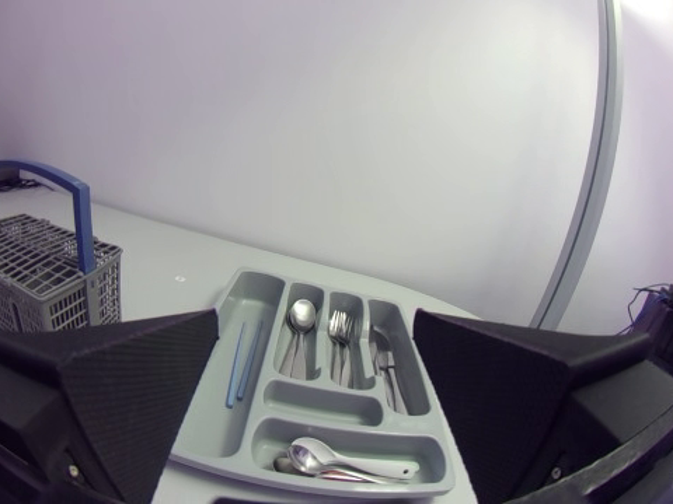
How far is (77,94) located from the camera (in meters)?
0.656

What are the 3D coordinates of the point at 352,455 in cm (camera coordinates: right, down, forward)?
(1.9, 20.9, 27.8)

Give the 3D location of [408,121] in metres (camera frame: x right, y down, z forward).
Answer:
(0.178, -0.314, 0.713)

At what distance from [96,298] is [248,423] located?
8.18 inches

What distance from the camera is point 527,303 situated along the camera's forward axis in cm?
86.1

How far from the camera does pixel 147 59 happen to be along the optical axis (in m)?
0.644

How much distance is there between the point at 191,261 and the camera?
614 mm

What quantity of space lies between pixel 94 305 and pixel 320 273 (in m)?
0.524

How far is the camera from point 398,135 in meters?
0.724

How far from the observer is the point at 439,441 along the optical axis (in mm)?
277

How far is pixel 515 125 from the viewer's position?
2.318 ft

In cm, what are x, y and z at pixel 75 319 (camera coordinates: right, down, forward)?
(-27.0, 7.6, 24.4)

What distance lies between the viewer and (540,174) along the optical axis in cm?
74.4

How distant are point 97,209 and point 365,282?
0.764 metres

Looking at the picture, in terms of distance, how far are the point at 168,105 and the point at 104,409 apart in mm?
864

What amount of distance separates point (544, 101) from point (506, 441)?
0.951 metres

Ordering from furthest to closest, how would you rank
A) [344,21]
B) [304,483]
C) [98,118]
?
[98,118] → [344,21] → [304,483]

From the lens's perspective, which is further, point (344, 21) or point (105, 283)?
point (344, 21)

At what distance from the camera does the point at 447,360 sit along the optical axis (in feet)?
0.263

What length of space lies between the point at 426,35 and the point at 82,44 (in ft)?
3.436

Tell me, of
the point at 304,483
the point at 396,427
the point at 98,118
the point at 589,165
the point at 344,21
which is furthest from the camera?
the point at 98,118

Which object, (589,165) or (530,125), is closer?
(589,165)

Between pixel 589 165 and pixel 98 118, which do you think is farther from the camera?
pixel 98 118
